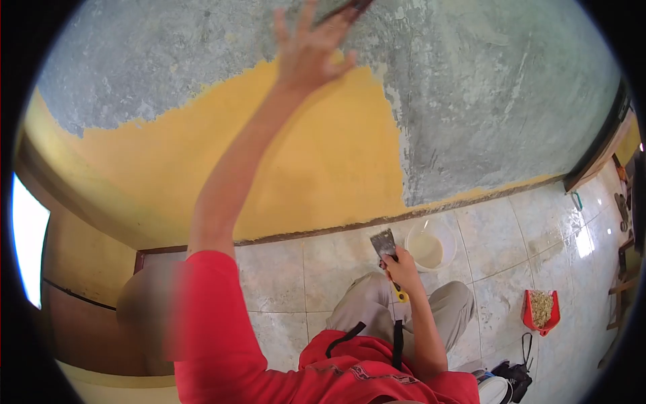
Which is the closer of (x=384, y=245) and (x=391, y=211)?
(x=384, y=245)

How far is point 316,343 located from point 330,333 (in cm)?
5.2

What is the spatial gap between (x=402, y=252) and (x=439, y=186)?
39.6 cm

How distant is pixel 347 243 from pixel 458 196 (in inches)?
22.42

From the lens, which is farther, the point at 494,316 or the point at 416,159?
the point at 494,316

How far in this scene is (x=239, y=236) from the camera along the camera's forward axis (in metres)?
0.978

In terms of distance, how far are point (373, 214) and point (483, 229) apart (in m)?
0.576

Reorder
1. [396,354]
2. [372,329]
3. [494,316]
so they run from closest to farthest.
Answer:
[396,354] < [372,329] < [494,316]

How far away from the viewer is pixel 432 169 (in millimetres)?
609

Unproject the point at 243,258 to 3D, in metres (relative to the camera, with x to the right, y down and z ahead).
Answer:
(-0.484, 0.305, 1.046)

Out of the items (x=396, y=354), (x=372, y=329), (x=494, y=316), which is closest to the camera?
(x=396, y=354)

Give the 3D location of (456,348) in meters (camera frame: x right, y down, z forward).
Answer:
(0.548, 0.635, 0.610)

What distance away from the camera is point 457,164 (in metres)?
0.589

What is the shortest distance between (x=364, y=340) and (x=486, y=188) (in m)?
0.807

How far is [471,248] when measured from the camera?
31.34 inches

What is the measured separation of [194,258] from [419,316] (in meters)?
0.438

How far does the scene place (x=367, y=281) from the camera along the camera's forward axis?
28.50 inches

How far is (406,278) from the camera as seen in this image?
16.52 inches

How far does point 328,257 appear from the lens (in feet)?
3.126

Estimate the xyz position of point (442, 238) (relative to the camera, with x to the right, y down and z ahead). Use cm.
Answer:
(48.5, 15.2, 80.0)

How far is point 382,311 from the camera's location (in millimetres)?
607

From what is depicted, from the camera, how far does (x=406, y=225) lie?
0.932m
